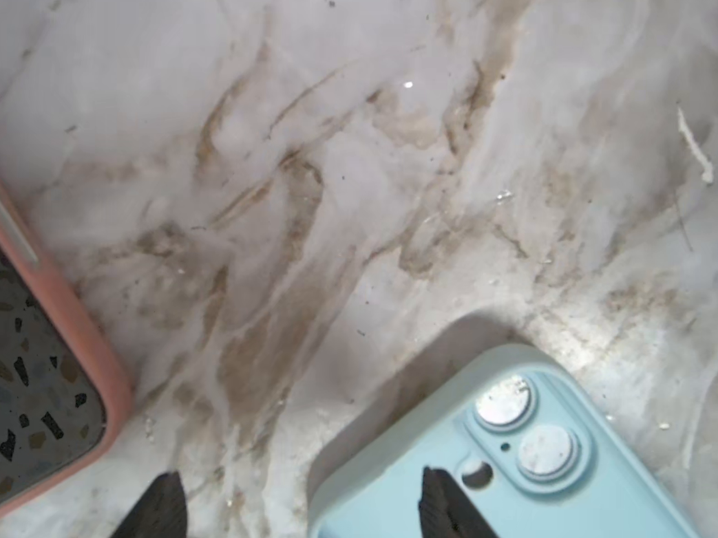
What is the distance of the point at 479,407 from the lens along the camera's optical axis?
12.3 centimetres

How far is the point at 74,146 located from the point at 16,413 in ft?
0.20

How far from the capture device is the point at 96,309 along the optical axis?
0.354 feet

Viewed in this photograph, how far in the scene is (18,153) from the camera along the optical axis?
98 mm

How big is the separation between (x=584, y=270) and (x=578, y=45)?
0.05 meters

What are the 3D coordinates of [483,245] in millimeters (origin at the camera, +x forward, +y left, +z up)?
(114, -29, 5)

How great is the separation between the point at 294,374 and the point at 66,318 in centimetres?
5.4

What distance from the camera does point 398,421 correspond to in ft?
0.40

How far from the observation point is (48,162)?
99mm

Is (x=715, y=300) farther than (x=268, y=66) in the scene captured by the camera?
Yes

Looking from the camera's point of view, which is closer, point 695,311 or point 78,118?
point 78,118

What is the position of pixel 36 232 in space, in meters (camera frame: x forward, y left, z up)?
(0.102, 0.077, 0.008)

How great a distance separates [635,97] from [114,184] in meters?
0.12

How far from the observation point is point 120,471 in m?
0.12

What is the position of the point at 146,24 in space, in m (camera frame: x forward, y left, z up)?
(0.095, 0.047, 0.050)

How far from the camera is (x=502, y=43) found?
105 millimetres

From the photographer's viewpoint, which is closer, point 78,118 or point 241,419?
point 78,118

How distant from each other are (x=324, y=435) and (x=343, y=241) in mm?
47

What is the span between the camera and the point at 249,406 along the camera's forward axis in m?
0.12

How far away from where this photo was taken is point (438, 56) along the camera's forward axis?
104mm

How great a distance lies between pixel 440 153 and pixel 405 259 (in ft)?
0.08
